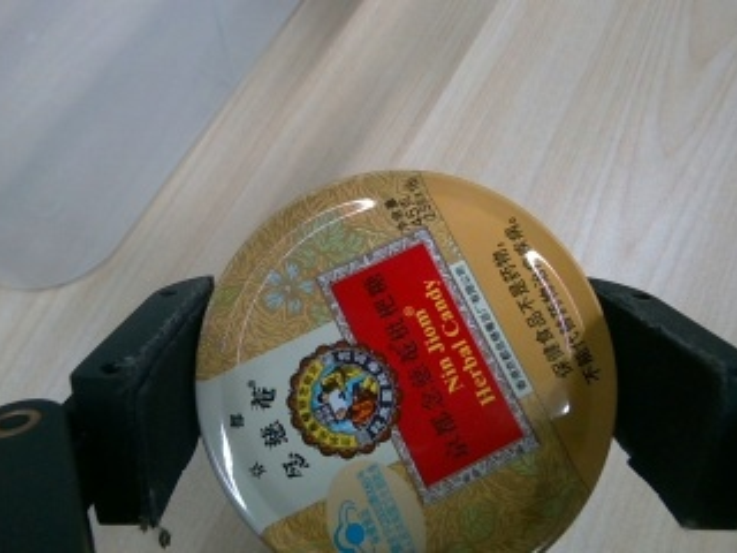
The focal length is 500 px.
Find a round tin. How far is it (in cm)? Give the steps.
Location: (408, 374)
Endpoints: (199, 360), (611, 360)
Size in pixels = 611 − 199 = 412 px
Actual size ≈ 6.3 cm
Distance = focal length × actual size ÷ size in pixels = 500 × 6.3 ÷ 412 = 7.6 cm
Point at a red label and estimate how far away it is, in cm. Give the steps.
Location: (459, 425)
Endpoints: (374, 265), (475, 462)
Size in pixels = √((475 − 374)² + (462 − 265)²) = 221 px
Actual size ≈ 3.3 cm
Distance = focal length × actual size ÷ size in pixels = 500 × 3.3 ÷ 221 = 7.5 cm
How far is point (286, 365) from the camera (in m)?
0.075
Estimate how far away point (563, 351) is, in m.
0.076
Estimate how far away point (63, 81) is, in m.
0.167
